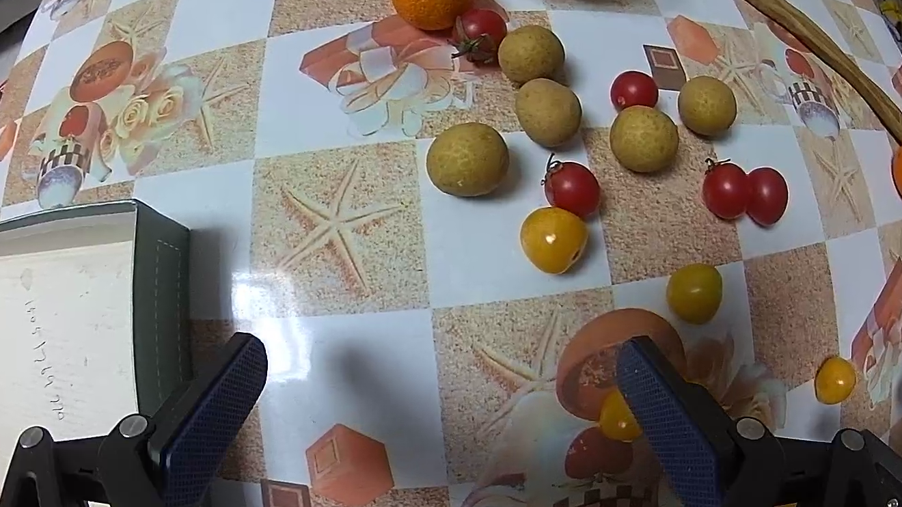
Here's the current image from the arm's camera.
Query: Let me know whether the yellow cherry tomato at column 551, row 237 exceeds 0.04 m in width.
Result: No.
